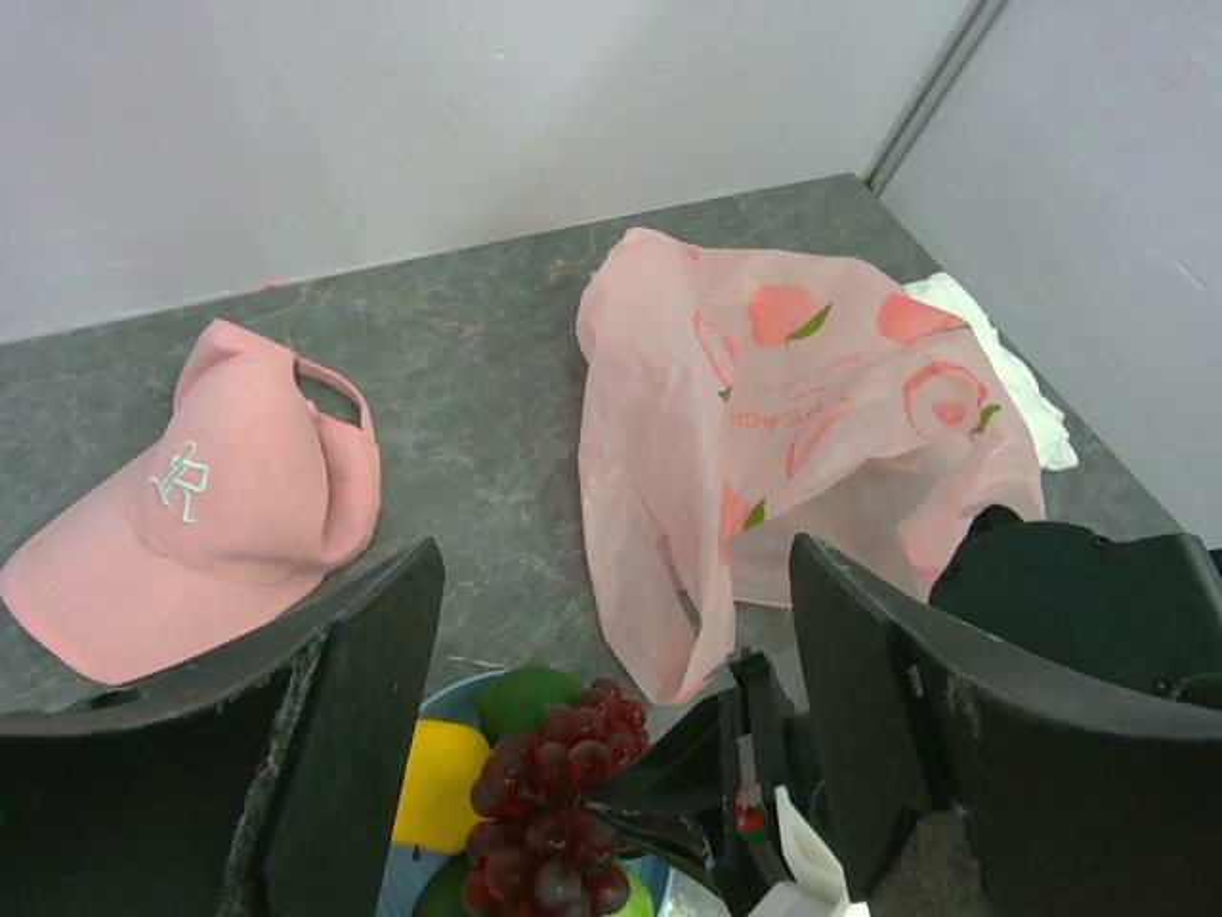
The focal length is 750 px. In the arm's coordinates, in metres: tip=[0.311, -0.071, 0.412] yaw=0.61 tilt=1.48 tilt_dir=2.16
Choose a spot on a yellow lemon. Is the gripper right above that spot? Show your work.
Yellow lemon: pixel (434, 820)
Going straight down, the gripper lands at: (505, 785)
Gap right in the image ≈ -0.030 m
Gap up in the image ≈ -0.001 m
Image right, in the arm's axes = (cos(yaw), sin(yaw)) = (cos(0.61), sin(0.61)) = (0.820, 0.573)
Image up, in the arm's axes = (-sin(yaw), cos(yaw)) = (-0.573, 0.820)
Move = gap right * image right + gap up * image up = -0.030 * (0.820, 0.573) + (-0.001) * (-0.573, 0.820) = (-0.024, -0.018) m
Target = tip + move = (0.311, -0.071) + (-0.024, -0.018) = (0.287, -0.089) m
Length of the move = sqrt((-0.024)^2 + (-0.018)^2) = 0.030 m
Lined up (within 0.02 m)? 0.030 >= 0.02, so no
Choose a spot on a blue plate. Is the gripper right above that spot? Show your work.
Blue plate: pixel (405, 879)
Going straight down, the gripper lands at: (505, 785)
Gap right in the image ≈ -0.042 m
Gap up in the image ≈ -0.027 m
Image right, in the arm's axes = (cos(yaw), sin(yaw)) = (cos(0.61), sin(0.61)) = (0.820, 0.573)
Image up, in the arm's axes = (-sin(yaw), cos(yaw)) = (-0.573, 0.820)
Move = gap right * image right + gap up * image up = -0.042 * (0.820, 0.573) + (-0.027) * (-0.573, 0.820) = (-0.019, -0.046) m
Target = tip + move = (0.311, -0.071) + (-0.019, -0.046) = (0.292, -0.117) m
Length of the move = sqrt((-0.019)^2 + (-0.046)^2) = 0.050 m
Lined up (within 0.02 m)? 0.050 >= 0.02, so no
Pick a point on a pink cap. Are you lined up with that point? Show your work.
Pink cap: pixel (222, 524)
Going straight down, the gripper lands at: (505, 785)
Gap right in the image ≈ -0.180 m
Gap up in the image ≈ 0.160 m
Image right, in the arm's axes = (cos(yaw), sin(yaw)) = (cos(0.61), sin(0.61)) = (0.820, 0.573)
Image up, in the arm's axes = (-sin(yaw), cos(yaw)) = (-0.573, 0.820)
Move = gap right * image right + gap up * image up = -0.180 * (0.820, 0.573) + 0.160 * (-0.573, 0.820) = (-0.239, 0.028) m
Target = tip + move = (0.311, -0.071) + (-0.239, 0.028) = (0.072, -0.043) m
Length of the move = sqrt((-0.239)^2 + 0.028^2) = 0.241 m
Lined up (within 0.02 m)? 0.241 >= 0.02, so no
